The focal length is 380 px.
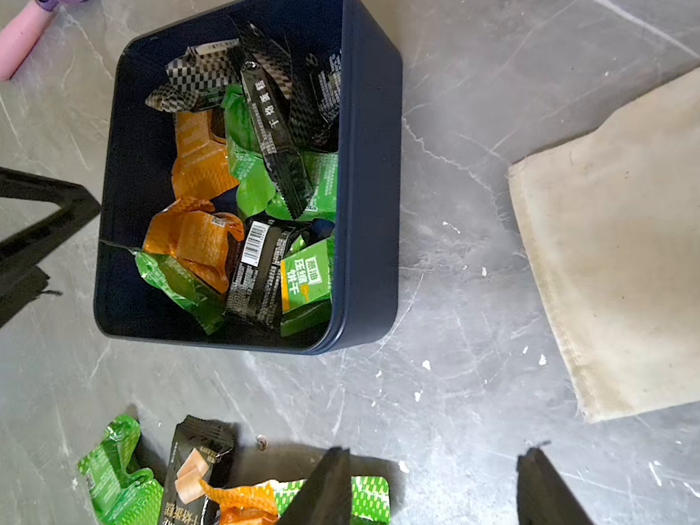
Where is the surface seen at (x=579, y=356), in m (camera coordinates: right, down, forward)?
(0.112, 0.043, 0.168)

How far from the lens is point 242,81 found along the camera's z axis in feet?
0.739

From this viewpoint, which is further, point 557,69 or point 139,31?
point 139,31

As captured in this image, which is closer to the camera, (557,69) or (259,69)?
(557,69)

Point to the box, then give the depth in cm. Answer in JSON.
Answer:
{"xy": [372, 174], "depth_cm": 20.9}

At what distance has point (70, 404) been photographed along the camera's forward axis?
39.5cm

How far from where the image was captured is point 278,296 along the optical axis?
0.843 feet

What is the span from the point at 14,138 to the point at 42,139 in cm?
5.5

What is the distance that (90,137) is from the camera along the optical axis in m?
0.420

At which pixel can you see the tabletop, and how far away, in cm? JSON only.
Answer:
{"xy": [459, 27], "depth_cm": 22.3}

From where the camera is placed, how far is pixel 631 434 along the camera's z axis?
0.158 metres

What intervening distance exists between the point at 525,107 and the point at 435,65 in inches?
2.52

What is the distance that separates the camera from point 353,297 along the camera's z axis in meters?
0.191

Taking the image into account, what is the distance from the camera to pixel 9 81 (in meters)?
0.517

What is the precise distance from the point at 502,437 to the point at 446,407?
0.033m

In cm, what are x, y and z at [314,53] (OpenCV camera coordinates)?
(-2.1, -12.9, 25.9)

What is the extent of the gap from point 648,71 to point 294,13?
0.199 meters

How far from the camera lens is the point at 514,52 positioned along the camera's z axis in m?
0.203

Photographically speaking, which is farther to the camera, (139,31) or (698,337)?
(139,31)
